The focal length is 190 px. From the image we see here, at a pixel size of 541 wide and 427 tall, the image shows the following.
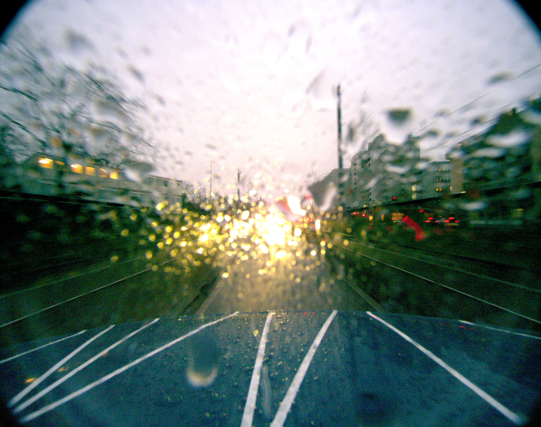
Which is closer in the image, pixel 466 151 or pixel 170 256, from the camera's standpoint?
pixel 170 256

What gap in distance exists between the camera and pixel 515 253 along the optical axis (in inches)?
236

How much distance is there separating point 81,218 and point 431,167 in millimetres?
89714

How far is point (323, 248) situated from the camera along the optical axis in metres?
8.82

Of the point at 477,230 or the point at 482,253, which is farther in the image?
the point at 477,230

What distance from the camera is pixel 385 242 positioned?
9.23m

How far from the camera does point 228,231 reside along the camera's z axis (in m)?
10.7

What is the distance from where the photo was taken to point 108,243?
11.5 metres

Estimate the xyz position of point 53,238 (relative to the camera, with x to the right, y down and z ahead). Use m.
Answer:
(-10.95, 1.16, 9.53)

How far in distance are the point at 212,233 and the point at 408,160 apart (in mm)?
93002

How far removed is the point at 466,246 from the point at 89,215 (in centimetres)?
1949

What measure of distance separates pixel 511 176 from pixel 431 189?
140 feet

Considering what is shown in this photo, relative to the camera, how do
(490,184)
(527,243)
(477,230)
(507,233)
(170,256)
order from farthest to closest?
(490,184) > (477,230) > (507,233) > (527,243) > (170,256)

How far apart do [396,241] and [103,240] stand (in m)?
17.2

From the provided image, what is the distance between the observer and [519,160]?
28.0 m

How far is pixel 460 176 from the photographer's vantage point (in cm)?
3879

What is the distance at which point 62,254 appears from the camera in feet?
27.1

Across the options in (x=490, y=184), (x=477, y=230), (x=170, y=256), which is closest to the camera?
(x=170, y=256)

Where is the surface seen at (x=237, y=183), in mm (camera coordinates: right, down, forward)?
(-2725, -2631, 15384)

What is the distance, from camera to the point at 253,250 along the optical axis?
9064mm

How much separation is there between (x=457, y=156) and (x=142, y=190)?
59.7 meters

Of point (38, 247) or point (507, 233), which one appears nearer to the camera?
point (38, 247)

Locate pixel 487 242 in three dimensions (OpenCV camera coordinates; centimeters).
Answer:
(988, 123, 868)
